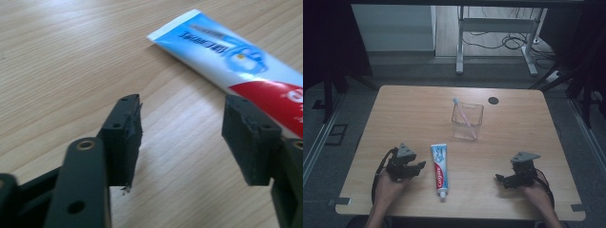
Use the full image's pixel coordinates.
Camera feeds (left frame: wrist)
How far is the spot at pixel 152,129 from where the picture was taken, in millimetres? 144 millimetres.
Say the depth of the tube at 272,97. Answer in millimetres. 123 millimetres.
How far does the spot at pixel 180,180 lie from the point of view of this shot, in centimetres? 12.9 centimetres.
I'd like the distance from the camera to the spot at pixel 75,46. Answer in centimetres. 17.8 centimetres.
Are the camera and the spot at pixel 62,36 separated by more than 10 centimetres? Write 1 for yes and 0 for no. 1
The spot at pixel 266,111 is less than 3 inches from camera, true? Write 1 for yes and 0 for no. 0
